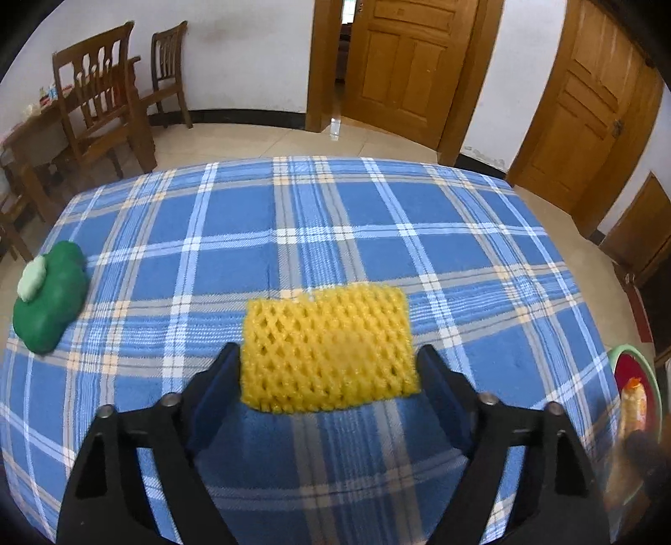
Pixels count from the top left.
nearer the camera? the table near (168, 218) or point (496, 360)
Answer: point (496, 360)
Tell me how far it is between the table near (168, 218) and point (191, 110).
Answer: ~81.8 inches
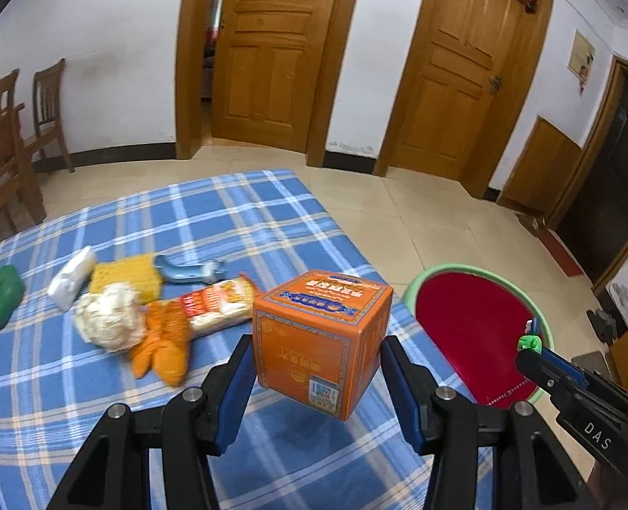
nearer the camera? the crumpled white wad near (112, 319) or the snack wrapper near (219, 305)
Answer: the crumpled white wad
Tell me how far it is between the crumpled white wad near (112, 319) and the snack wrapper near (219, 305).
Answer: ~3.5 inches
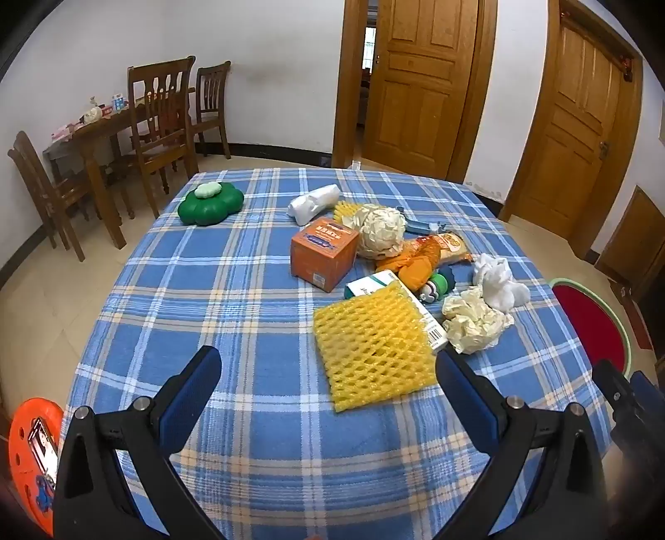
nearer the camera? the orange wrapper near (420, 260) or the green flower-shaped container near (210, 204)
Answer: the orange wrapper
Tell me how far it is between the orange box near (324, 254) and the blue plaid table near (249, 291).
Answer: ~3.2 inches
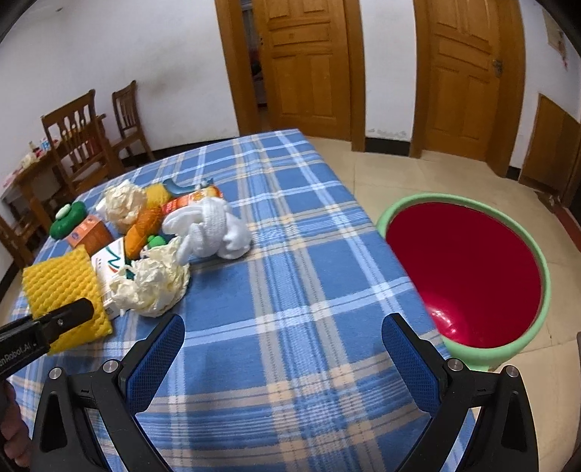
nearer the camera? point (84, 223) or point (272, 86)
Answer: point (84, 223)
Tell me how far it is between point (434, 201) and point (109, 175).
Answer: ~67.1 inches
